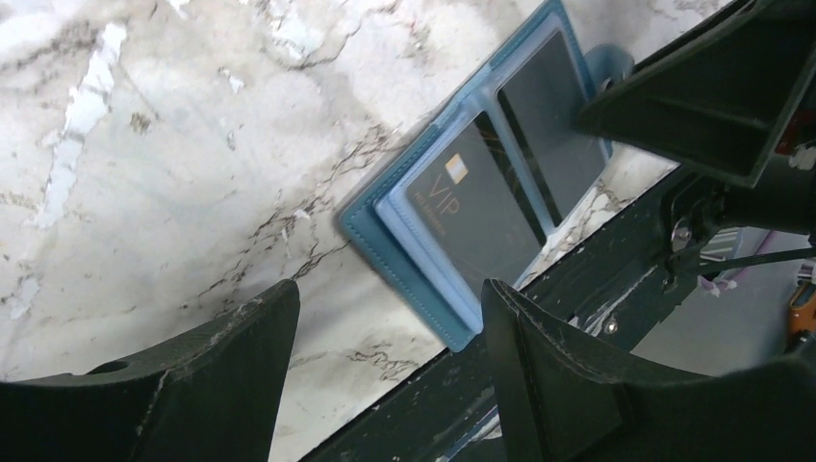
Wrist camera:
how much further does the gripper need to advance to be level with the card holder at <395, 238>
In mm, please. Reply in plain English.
33 mm.
